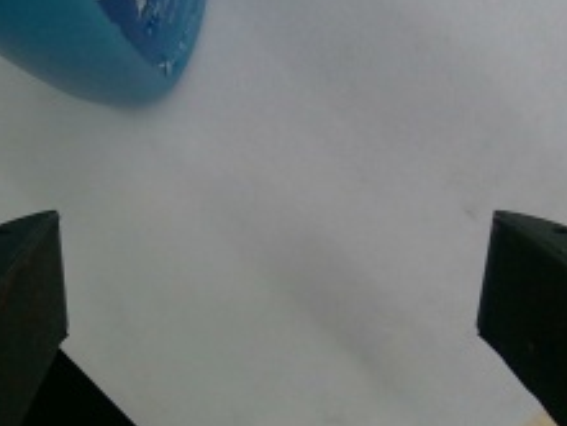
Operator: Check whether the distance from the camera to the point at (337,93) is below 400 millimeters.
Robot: yes
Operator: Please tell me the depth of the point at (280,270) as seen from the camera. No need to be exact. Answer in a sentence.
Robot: It's roughly 202 millimeters from the lens.
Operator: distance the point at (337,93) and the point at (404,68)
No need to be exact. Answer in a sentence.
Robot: They're about 25 millimeters apart.
